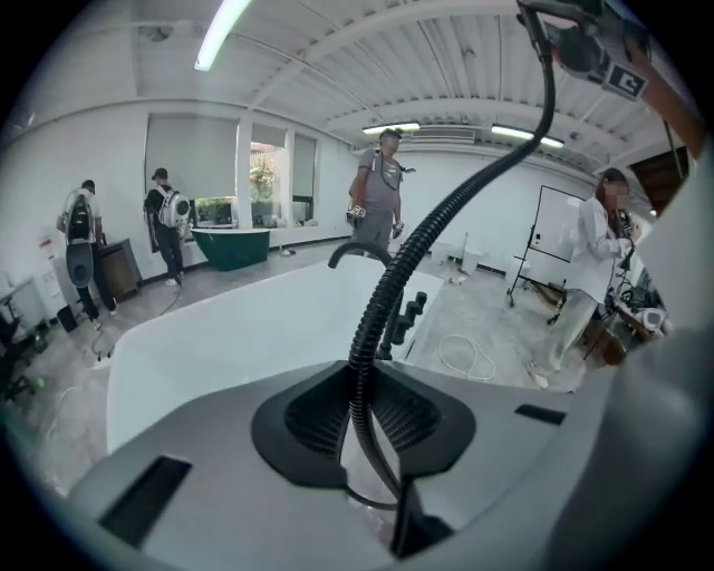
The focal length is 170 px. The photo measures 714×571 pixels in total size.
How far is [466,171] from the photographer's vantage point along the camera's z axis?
2984 millimetres

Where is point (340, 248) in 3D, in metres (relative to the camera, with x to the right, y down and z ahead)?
(-0.041, -0.081, 0.400)

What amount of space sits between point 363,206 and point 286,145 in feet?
9.695

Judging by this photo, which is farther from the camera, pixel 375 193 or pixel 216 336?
pixel 375 193

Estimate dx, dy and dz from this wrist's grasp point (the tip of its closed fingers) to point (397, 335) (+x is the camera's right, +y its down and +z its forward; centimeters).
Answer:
(11.2, 10.9, 37.7)

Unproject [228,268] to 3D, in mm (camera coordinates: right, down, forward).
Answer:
(-2058, -210, 2282)

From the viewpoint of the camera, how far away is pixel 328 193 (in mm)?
4106

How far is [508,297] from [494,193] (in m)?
2.346

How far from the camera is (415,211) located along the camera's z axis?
3.970m

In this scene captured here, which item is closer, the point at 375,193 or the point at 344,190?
the point at 375,193

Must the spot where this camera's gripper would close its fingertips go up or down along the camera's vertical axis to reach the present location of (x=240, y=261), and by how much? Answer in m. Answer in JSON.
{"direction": "up", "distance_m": 0.375}

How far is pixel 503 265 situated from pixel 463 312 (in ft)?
8.885

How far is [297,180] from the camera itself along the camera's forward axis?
11.268 ft

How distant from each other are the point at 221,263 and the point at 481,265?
5.241 meters

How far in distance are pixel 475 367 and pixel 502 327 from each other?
33.00 inches

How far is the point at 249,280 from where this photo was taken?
2142mm

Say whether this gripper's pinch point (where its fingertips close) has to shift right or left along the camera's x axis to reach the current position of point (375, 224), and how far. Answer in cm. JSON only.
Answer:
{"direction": "right", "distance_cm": 16.0}

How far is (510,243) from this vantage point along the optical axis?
9.676ft

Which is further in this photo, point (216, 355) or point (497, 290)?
point (497, 290)

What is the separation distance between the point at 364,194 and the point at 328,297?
3.274 feet

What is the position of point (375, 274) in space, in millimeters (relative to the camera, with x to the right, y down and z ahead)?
(134, -50, 1272)

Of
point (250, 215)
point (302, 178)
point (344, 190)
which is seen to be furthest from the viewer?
point (344, 190)

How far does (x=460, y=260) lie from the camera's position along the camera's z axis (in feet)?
12.307

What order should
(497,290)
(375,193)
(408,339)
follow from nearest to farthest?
(408,339) → (375,193) → (497,290)

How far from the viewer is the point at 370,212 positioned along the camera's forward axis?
1.514m

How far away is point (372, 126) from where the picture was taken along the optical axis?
2631mm

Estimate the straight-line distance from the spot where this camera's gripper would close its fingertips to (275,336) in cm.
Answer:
92.6
